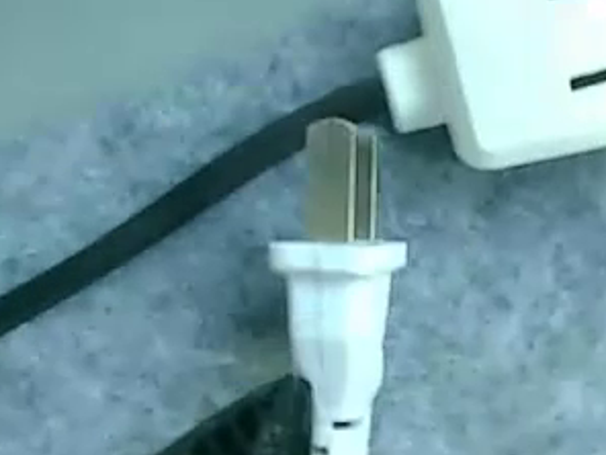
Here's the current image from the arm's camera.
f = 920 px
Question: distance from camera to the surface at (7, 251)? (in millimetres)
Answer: The depth is 132 mm.

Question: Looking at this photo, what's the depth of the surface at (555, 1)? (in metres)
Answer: Looks like 0.109 m.

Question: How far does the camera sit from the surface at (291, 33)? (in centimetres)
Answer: It's 12.9 cm away.

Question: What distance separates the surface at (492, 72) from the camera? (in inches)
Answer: Close to 4.4 in.

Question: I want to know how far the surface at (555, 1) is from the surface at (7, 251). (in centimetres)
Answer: Somewhere around 8.0 cm.

